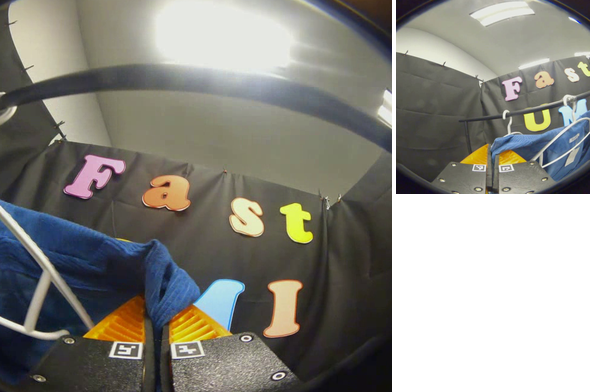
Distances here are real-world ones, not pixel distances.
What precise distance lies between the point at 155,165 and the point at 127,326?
993 millimetres

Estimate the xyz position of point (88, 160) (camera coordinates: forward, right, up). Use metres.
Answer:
(0.951, -0.597, 0.238)

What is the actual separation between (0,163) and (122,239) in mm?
836

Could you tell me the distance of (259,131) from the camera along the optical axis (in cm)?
214.7

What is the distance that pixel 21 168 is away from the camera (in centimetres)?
75.9

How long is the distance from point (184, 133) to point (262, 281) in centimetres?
222.0

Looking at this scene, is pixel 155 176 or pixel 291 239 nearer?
pixel 291 239

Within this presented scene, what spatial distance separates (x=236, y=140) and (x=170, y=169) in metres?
1.610

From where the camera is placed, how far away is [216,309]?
1.715 feet

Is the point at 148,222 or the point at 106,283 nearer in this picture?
the point at 106,283

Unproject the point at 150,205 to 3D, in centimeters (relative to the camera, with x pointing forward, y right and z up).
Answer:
(83.7, -20.3, -4.9)

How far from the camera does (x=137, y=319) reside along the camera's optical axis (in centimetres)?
9.2

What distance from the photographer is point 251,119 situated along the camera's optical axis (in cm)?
204.4

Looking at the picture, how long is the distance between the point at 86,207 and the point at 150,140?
2048 mm

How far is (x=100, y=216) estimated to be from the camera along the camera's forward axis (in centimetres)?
77.0

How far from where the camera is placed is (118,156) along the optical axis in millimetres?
1009

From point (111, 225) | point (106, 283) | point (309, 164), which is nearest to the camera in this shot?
point (106, 283)

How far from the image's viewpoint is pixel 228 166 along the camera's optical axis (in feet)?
8.882

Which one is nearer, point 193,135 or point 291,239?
point 291,239

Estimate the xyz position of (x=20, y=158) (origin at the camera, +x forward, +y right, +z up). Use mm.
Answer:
(744, -996, 267)

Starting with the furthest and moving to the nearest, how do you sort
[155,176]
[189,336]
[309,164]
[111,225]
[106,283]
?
[309,164], [155,176], [111,225], [106,283], [189,336]

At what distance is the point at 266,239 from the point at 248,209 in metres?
0.192

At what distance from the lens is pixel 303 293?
0.573 metres
